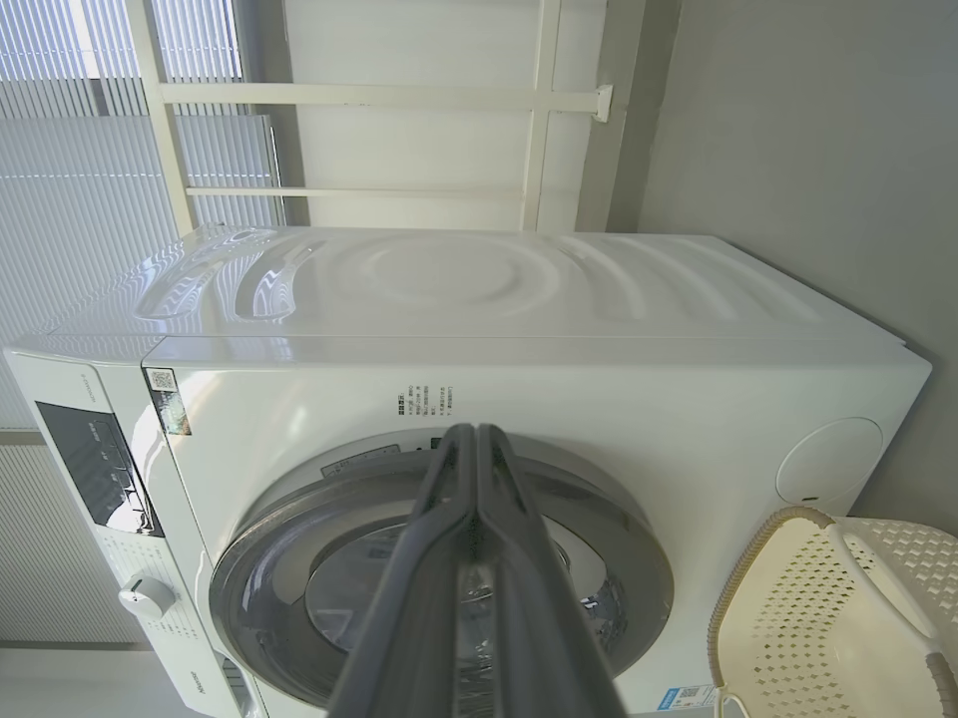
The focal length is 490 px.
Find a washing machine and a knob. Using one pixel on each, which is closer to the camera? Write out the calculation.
Washing machine: pixel (249, 387), depth ≈ 37.9 cm
Knob: pixel (148, 596), depth ≈ 50.2 cm
Depths: 37.9 < 50.2
Answer: washing machine
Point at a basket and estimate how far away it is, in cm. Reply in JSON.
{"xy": [871, 626], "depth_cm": 48.8}
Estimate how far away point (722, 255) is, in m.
0.623
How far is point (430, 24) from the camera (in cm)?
94.7
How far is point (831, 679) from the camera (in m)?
0.501
